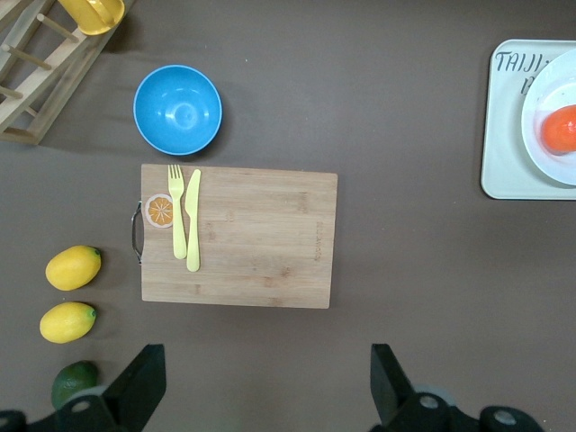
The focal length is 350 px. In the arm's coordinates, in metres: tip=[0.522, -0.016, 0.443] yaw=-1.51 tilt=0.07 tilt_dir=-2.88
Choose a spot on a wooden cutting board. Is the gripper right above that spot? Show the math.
Wooden cutting board: at (266, 220)
Going straight down, the gripper lands at: (281, 217)
Offset right in the image: about -0.025 m
Offset up in the image: about -0.006 m
Image right, in the arm's axes = (cos(yaw), sin(yaw)) = (cos(-1.51), sin(-1.51)) = (0.061, -0.998)
Image up, in the arm's axes = (-sin(yaw), cos(yaw)) = (0.998, 0.061)
Move = offset right * image right + offset up * image up = -0.025 * (0.061, -0.998) + (-0.006) * (0.998, 0.061) = (-0.008, 0.025) m
Target = tip + move = (0.522, -0.016) + (-0.008, 0.025) = (0.514, 0.009) m
Distance to move = sqrt((-0.008)^2 + 0.025^2) = 0.026 m
Lined up (within 0.02 m)? 0.026 >= 0.02, so no
